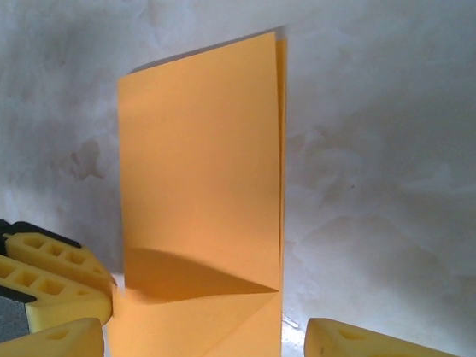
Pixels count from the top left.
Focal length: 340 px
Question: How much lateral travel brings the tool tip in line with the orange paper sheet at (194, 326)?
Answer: Maybe 0.5 centimetres to the left.

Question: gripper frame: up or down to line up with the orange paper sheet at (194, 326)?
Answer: You'd move down.

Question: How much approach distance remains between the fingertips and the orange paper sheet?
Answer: 5.6 centimetres along the approach axis.

